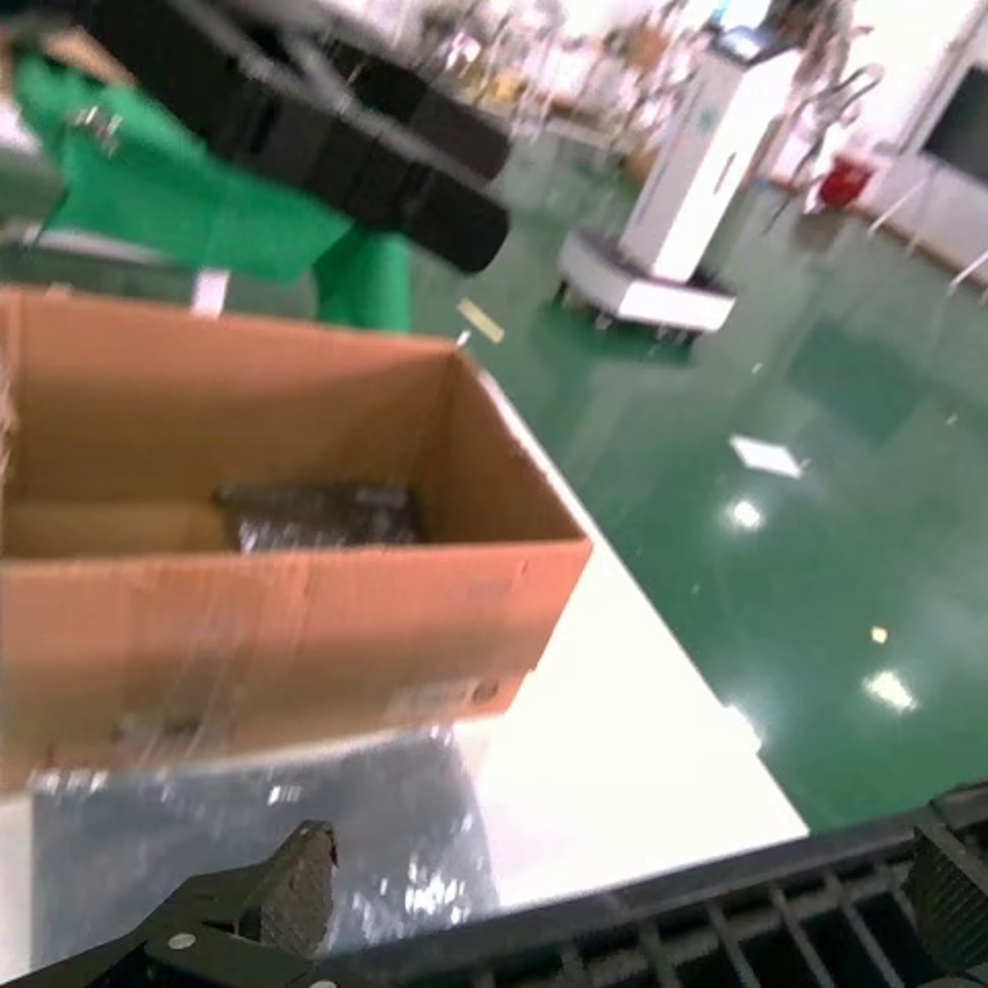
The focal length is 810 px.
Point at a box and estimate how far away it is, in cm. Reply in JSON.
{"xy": [262, 567], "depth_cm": 38.1}
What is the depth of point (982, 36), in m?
6.219
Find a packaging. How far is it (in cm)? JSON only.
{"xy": [262, 824], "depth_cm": 44.8}
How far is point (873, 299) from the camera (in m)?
5.349
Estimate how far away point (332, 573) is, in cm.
40.4
